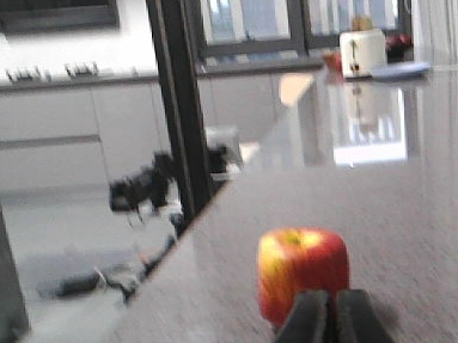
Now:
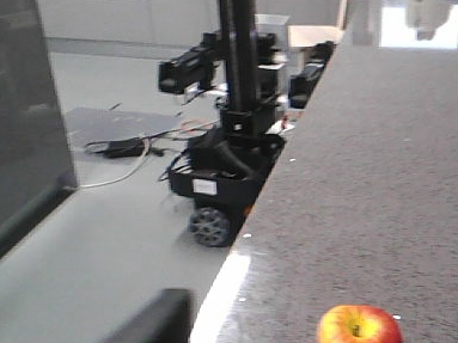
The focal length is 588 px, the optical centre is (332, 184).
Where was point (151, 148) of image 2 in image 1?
[106, 280]
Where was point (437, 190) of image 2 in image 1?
[383, 188]
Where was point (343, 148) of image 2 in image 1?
[288, 175]
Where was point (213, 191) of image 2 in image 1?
hidden
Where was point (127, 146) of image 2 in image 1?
[80, 279]
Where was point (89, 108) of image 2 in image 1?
[41, 250]
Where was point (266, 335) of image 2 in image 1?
[207, 299]
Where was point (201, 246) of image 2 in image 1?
out of view
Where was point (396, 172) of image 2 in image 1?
[342, 183]
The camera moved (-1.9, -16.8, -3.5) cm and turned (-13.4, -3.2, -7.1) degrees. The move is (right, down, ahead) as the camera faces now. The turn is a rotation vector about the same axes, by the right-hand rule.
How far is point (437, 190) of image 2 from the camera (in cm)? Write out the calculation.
Match in image 1: (383, 188)
Lens distortion: small
Corrected for the turn = (383, 188) rotated by (13.4, 3.2, 7.1) degrees = (426, 57)
Shift in y = 57 − 190 = -133 px
Pixels from centre = 57 − 184 = -127 px
Depth = (focal length × move down − pixels from centre × move ahead) ÷ shift = (588 × (-16.8) − (-127) × (-3.5)) ÷ (-133) = (-9878.4 − 444.5) ÷ (-133) = -10322.9 ÷ (-133) = 77.6 cm
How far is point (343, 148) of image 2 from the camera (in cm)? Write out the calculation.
Match in image 1: (288, 175)
Lens distortion: small
Corrected for the turn = (288, 175) rotated by (13.4, 3.2, 7.1) degrees = (330, 31)
Shift in y = 31 − 148 = -117 px
Pixels from centre = 31 − 184 = -153 px
Depth = (focal length × move down − pixels from centre × move ahead) ÷ shift = (588 × (-16.8) − (-153) × (-3.5)) ÷ (-117) = (-9878.4 − 535.5) ÷ (-117) = -10413.9 ÷ (-117) = 89.0 cm
